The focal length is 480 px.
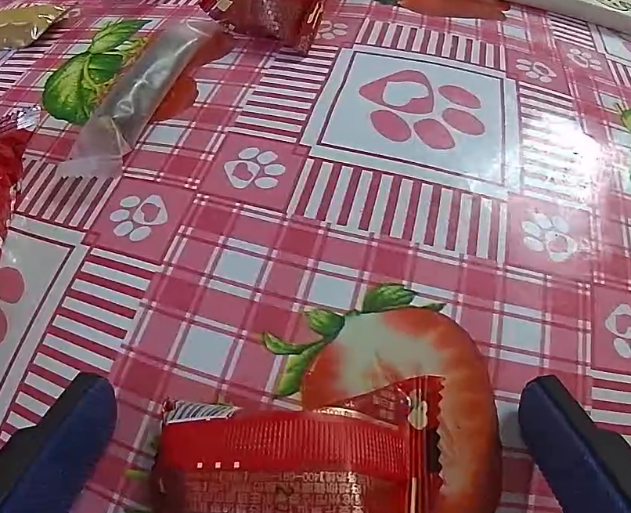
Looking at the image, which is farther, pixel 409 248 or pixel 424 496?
pixel 409 248

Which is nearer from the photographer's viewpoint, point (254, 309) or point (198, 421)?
point (198, 421)

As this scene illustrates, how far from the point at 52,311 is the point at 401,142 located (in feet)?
0.414

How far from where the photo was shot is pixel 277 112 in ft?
0.562

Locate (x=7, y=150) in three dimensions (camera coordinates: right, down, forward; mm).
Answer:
(-112, -37, 147)

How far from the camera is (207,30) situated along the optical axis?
8.21 inches

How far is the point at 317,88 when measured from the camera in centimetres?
18.0

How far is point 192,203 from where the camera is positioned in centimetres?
14.8

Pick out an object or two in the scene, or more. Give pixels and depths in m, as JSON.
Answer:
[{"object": "crumpled red foil snack pouch", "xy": [301, 496], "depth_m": 0.076}]

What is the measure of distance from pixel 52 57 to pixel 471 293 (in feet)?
0.729

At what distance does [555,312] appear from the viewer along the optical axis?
12.7 centimetres

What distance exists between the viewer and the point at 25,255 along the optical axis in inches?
5.45

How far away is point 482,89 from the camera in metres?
0.181

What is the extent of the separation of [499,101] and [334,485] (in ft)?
0.520

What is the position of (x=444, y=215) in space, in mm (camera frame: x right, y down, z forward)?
(40, -12, 145)

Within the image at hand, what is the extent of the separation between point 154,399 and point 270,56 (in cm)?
14.7

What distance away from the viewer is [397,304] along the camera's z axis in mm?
130

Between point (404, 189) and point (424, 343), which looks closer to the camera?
point (424, 343)
